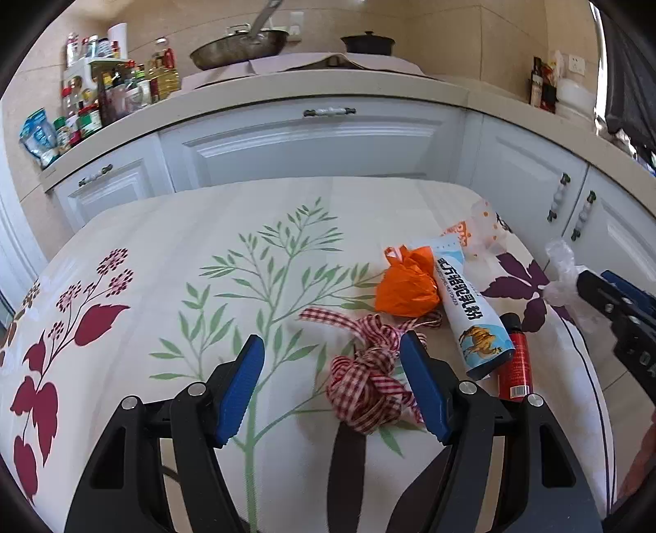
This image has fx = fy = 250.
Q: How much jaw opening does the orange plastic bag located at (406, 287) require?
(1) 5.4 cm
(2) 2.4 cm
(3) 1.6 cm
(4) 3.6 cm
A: 4
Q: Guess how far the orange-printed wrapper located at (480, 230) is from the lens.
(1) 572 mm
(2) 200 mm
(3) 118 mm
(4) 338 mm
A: 2
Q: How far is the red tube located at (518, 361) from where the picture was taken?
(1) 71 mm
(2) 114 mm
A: 2
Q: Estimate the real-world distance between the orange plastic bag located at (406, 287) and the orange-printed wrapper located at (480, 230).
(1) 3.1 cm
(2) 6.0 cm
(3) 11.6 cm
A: 3
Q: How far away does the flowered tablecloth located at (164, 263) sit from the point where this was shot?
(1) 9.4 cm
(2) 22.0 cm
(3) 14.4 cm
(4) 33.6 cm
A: 2
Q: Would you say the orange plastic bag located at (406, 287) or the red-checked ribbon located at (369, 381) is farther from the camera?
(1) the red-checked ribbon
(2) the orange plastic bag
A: 2
